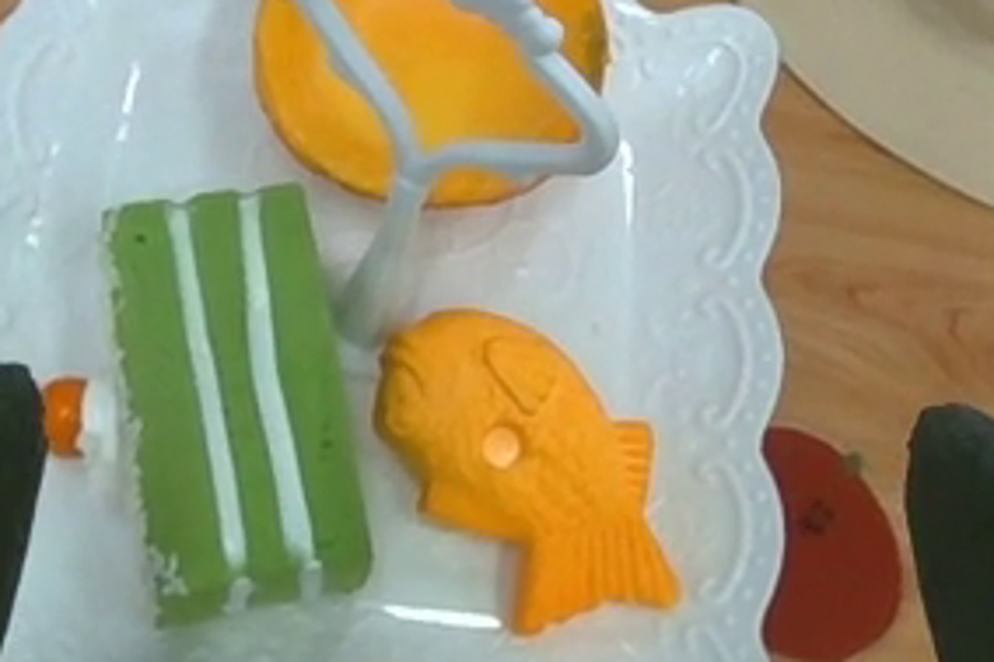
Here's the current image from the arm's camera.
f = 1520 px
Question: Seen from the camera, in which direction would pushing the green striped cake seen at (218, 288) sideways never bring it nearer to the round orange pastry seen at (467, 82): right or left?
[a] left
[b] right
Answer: [a] left

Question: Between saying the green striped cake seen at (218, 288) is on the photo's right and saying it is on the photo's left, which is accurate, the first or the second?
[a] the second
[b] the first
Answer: [a] the second

